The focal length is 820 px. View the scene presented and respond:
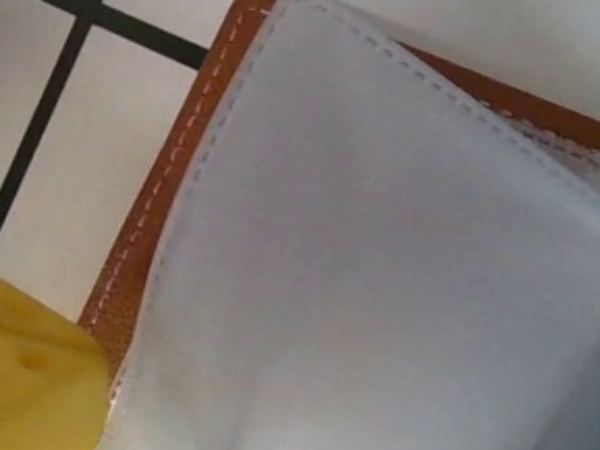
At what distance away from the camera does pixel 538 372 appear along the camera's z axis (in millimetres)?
111

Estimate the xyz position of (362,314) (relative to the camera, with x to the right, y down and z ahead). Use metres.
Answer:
(0.009, 0.013, 0.120)

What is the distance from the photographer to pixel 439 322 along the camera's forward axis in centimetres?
11.6

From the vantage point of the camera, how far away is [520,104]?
0.118 metres

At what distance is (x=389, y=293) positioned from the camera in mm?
119

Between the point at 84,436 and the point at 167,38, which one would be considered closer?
the point at 84,436

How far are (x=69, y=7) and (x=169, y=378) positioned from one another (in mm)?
69

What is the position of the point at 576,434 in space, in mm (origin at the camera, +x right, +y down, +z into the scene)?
(35, 27, 110)

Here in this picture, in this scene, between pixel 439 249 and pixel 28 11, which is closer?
pixel 439 249

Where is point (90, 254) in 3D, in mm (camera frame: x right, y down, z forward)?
(-36, 5, 139)

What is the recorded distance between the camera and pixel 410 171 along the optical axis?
120mm

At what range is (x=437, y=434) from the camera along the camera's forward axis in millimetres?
115

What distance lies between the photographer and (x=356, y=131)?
0.123 m

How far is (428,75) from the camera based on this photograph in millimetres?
121

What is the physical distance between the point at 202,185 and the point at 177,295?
18 millimetres

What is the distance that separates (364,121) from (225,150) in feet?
0.075

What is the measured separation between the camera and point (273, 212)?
0.127 meters

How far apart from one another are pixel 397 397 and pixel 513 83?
0.153ft

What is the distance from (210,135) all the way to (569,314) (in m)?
0.059

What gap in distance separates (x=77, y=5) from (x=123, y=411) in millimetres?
72
